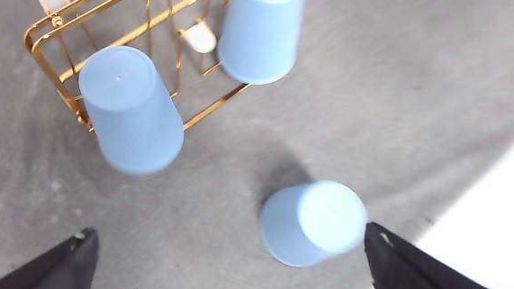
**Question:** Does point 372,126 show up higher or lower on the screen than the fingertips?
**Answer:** Higher.

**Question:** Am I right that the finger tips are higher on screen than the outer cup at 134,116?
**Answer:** No.

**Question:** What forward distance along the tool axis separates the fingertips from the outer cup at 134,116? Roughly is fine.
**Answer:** 19 centimeters.

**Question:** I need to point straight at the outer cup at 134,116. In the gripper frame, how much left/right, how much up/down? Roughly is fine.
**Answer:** Left: 8 centimeters and down: 2 centimeters.

